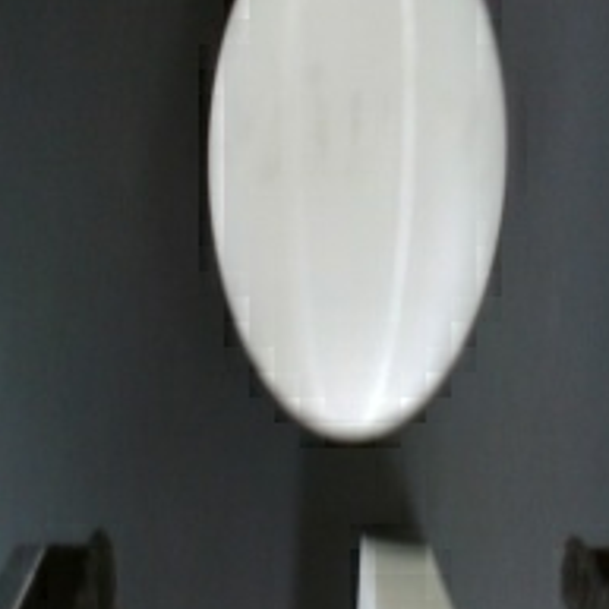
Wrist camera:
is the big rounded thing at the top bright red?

no, it's white.

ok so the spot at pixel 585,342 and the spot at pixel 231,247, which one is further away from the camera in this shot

the spot at pixel 585,342

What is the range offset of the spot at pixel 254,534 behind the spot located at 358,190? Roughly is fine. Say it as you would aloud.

sixty millimetres

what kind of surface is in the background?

it's a plain, smooth, dark grey surface.

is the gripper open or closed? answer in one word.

open

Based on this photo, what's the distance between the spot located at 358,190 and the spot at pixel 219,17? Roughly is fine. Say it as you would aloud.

sixty-six millimetres

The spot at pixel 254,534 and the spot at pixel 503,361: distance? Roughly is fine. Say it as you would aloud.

seventy-seven millimetres

